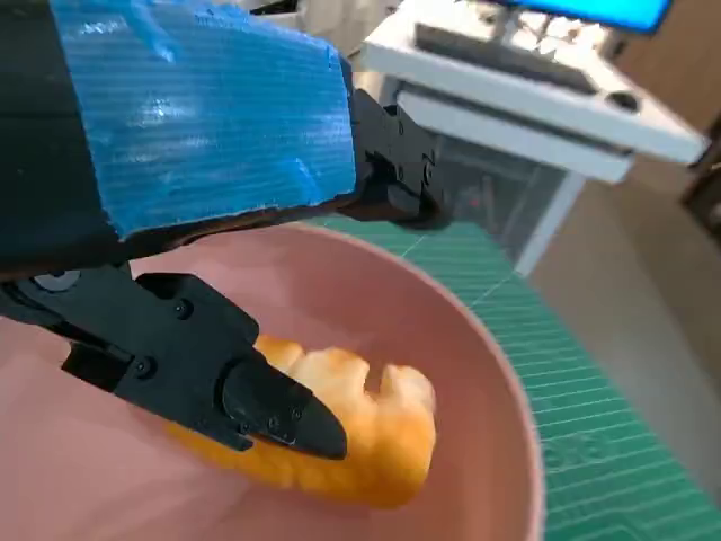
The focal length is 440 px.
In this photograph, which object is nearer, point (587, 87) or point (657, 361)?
point (587, 87)

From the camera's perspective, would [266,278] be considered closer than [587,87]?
Yes

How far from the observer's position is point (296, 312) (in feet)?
0.851

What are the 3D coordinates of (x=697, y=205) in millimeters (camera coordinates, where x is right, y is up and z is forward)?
(2075, 415, 2677)

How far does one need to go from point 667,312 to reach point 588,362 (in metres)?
1.959

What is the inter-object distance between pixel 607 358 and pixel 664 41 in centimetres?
253.2

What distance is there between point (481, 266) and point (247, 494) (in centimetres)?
30.3

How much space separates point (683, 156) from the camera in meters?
0.905

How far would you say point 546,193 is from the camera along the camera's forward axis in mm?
1351

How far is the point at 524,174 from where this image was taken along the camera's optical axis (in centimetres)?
132.5

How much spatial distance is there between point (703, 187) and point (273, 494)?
3330mm

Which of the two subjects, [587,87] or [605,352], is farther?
[605,352]

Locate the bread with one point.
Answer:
[352, 432]

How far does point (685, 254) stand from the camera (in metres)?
2.420

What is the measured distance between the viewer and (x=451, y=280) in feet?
1.313

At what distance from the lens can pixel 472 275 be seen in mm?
415

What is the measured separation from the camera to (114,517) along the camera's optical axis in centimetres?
18.9

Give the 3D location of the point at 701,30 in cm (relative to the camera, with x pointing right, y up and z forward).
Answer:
(217.7, 154.2, 279.3)
